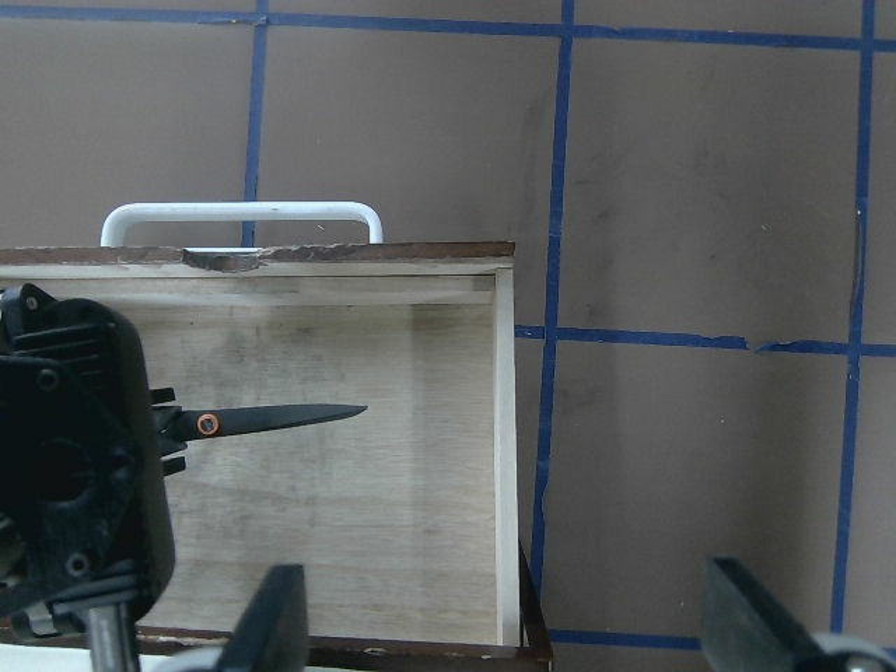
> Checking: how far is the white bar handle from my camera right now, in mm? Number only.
379
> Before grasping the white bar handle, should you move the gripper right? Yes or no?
no
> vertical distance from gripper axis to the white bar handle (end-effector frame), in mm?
up by 105
